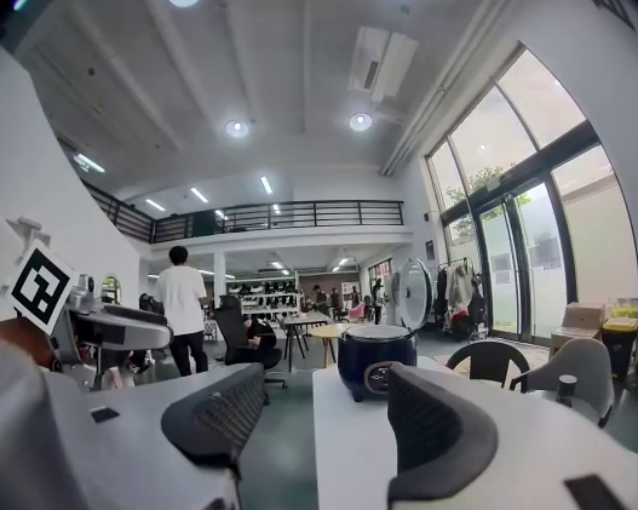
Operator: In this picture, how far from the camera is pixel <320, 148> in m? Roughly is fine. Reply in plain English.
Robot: Pixel <320, 148> lies at roughly 6.2 m from the camera.
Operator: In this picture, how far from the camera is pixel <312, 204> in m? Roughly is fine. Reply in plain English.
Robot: Pixel <312, 204> lies at roughly 6.1 m from the camera.
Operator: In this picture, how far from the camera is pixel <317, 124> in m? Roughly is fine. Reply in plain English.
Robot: Pixel <317, 124> lies at roughly 5.4 m from the camera.
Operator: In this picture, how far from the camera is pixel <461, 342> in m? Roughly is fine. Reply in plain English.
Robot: Pixel <461, 342> lies at roughly 2.9 m from the camera.
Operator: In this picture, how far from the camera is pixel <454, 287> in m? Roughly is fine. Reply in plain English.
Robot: Pixel <454, 287> lies at roughly 3.4 m from the camera.
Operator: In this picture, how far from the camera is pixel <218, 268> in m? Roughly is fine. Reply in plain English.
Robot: Pixel <218, 268> lies at roughly 5.6 m from the camera.
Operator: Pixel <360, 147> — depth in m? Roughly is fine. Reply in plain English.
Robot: Relative to the camera, pixel <360, 147> sits at a depth of 6.2 m.
